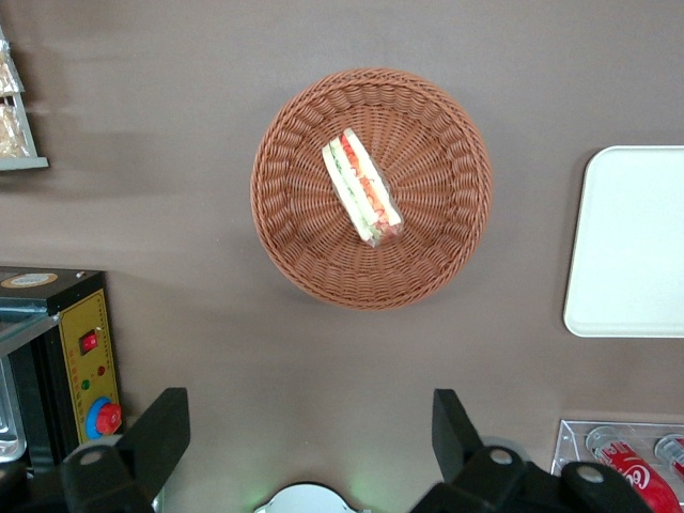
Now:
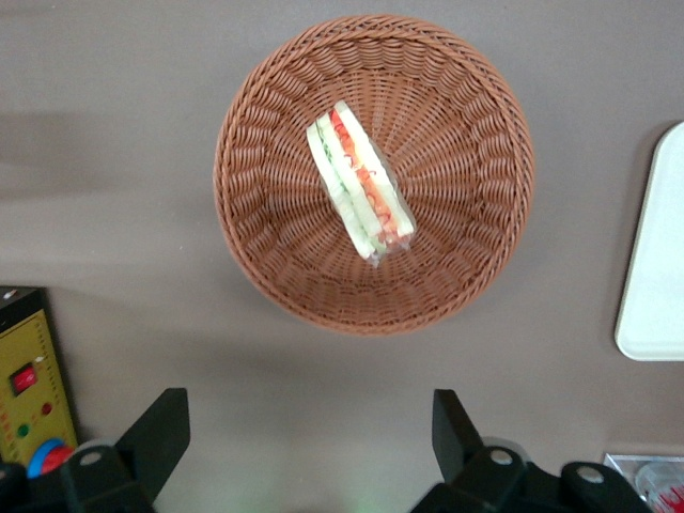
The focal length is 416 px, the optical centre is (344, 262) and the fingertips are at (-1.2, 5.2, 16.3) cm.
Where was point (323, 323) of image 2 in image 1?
[330, 299]
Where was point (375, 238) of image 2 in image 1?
[373, 226]
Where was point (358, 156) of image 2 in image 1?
[361, 168]
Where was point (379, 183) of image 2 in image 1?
[376, 187]
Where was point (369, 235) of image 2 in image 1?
[368, 224]
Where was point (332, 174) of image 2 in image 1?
[342, 181]
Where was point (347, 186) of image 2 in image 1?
[353, 190]
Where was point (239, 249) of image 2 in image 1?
[268, 239]
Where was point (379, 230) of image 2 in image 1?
[376, 220]
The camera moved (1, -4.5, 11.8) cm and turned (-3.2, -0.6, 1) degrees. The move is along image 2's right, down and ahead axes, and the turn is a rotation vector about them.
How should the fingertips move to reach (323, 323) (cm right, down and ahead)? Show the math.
In image 1: (330, 299)
Lens distortion: small
With the camera's turn undone = (330, 299) rotated by (3.2, 0.6, -1) degrees = (335, 276)
Parallax in y = 276 - 323 = -47 px
Pixels from centre = 276 - 262 = 14 px
Depth = (focal length * move down - pixels from centre * move ahead) / parallax = (416 * (-4.5) - 14 * 11.8) / (-47) = (-1872 - 165.2) / (-47) = -2037.2 / (-47) = 43.3 cm
Right of the camera = (x - centre x) * depth / focal length = (323 - 344) * 43.3 / 416 = -2.2 cm
Down from the camera = (y - centre y) * depth / focal length = (323 - 262) * 43.3 / 416 = 6.3 cm
From the fingertips = (right, down, depth) - fingertips = (-2.2, 6.3, 43.3) - (-1.2, 5.2, 16.3) = (-1.0, 1.1, 27.0) cm
Is that point where the fingertips would close? no
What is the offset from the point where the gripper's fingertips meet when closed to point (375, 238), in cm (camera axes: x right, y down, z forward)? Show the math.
In image 1: (373, 226)
Lens distortion: small
With the camera's turn undone = (373, 226) rotated by (3.2, 0.6, -1) degrees = (377, 202)
Parallax in y = 202 - 238 = -36 px
Pixels from centre = 202 - 262 = -60 px
Depth = (focal length * move down - pixels from centre * move ahead) / parallax = (416 * (-4.5) - (-60) * 11.8) / (-36) = (-1872 - (-708)) / (-36) = -1164 / (-36) = 32.3 cm
Right of the camera = (x - centre x) * depth / focal length = (375 - 344) * 32.3 / 416 = 2.4 cm
Down from the camera = (y - centre y) * depth / focal length = (238 - 262) * 32.3 / 416 = -1.9 cm
From the fingertips = (right, down, depth) - fingertips = (2.4, -1.9, 32.3) - (-1.2, 5.2, 16.3) = (3.6, -7.1, 16.0) cm
Is that point where the fingertips would close? no
